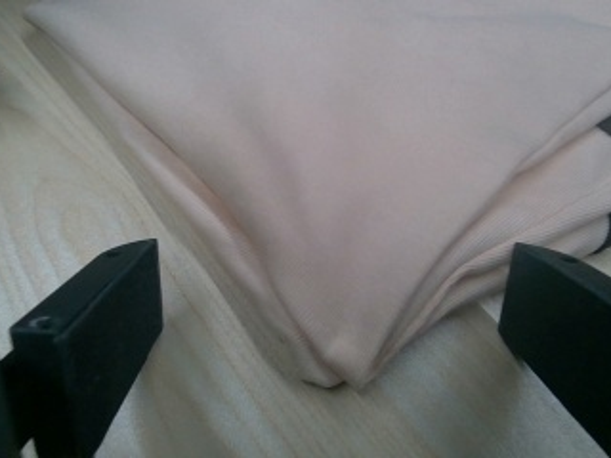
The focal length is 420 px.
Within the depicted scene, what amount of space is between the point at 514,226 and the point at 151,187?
0.09 meters

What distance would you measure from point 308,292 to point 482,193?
0.143 ft

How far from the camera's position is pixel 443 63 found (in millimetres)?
116

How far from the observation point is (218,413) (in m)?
0.09

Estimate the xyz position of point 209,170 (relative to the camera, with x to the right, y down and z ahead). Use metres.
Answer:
(-0.023, -0.014, 0.099)

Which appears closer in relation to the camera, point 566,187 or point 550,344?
point 550,344

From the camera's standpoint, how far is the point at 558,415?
9.1cm

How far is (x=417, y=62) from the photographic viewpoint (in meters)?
0.12

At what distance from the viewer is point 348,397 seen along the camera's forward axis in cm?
9.2

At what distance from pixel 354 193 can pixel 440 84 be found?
0.139 feet

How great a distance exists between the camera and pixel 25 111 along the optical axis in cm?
13.1

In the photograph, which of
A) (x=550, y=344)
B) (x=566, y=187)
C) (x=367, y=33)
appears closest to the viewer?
(x=550, y=344)

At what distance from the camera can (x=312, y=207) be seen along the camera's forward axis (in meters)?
0.09

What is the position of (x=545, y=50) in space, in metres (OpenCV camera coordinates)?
(0.067, -0.050, 0.119)

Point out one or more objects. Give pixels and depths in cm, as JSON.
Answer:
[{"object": "garment", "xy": [380, 144], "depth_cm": 9.9}]

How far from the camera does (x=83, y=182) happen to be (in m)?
0.12
